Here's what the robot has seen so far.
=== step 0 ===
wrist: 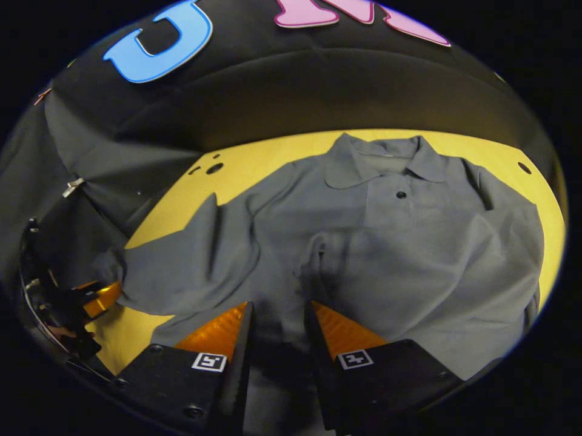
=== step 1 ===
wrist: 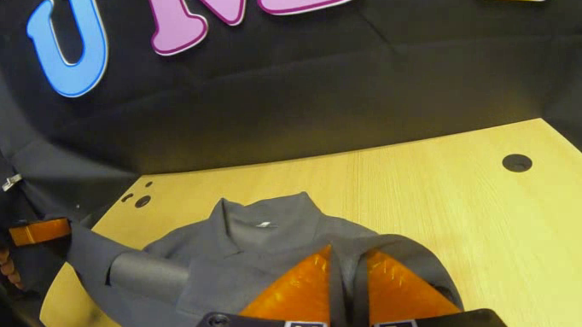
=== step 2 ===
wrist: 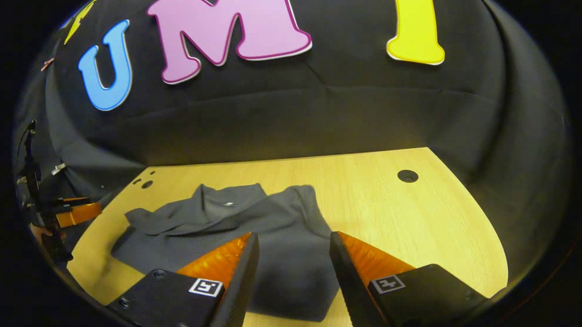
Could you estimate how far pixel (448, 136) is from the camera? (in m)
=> 0.414
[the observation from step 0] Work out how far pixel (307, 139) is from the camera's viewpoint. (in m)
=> 0.440
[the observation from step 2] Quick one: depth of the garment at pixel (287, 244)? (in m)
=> 0.279
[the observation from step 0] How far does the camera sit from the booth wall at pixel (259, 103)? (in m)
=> 0.369
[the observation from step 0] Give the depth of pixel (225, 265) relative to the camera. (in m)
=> 0.220
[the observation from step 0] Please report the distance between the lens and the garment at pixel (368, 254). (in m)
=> 0.189
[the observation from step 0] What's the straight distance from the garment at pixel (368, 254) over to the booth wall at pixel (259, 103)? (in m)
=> 0.413
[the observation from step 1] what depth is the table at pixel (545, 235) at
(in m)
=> 0.206
